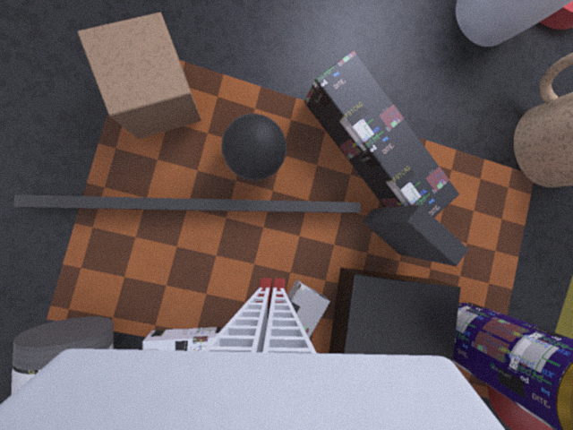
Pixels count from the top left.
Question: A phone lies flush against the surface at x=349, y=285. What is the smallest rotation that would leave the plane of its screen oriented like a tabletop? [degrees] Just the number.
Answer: 89

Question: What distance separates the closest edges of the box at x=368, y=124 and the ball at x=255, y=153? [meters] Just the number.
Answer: 0.05

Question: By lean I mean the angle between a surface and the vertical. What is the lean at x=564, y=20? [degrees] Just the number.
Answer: 0

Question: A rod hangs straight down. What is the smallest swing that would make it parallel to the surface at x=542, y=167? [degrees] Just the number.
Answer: 0

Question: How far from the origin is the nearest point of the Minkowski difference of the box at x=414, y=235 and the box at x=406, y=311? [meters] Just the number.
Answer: 0.02

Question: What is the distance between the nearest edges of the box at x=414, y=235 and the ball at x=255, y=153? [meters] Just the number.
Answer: 0.10

